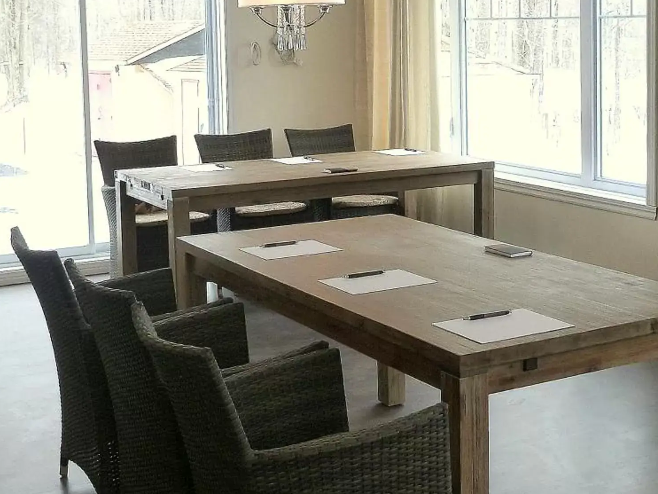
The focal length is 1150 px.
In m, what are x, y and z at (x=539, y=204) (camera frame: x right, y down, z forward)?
(1.18, -0.24, 6.41)

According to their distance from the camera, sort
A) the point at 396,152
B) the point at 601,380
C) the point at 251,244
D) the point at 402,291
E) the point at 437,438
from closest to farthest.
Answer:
the point at 437,438
the point at 402,291
the point at 251,244
the point at 601,380
the point at 396,152

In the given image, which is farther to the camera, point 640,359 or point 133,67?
point 133,67

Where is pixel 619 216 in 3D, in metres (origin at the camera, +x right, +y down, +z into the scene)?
(1.49, -0.16, 5.84)

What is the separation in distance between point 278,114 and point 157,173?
6.79 ft

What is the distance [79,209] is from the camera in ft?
23.6

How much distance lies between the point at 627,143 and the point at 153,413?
372 cm

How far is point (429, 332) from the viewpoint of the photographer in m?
2.77

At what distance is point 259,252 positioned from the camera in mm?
3773

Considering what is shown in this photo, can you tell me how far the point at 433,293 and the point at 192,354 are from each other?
1.04 metres

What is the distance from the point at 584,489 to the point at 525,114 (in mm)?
3438

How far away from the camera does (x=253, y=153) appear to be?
669 centimetres

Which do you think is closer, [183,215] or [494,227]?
[183,215]

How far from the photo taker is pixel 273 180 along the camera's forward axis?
5451mm

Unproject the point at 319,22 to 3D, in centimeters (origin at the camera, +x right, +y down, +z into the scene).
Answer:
(-6, -151, 768)

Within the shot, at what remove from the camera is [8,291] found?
6705 mm

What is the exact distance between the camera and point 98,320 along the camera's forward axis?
3055mm

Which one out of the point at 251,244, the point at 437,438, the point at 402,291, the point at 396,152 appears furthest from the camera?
the point at 396,152

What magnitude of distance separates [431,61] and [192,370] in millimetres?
5080

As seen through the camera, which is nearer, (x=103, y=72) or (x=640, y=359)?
(x=640, y=359)

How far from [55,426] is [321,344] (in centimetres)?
171

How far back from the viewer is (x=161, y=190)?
527 cm

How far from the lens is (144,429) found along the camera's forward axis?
9.94 feet
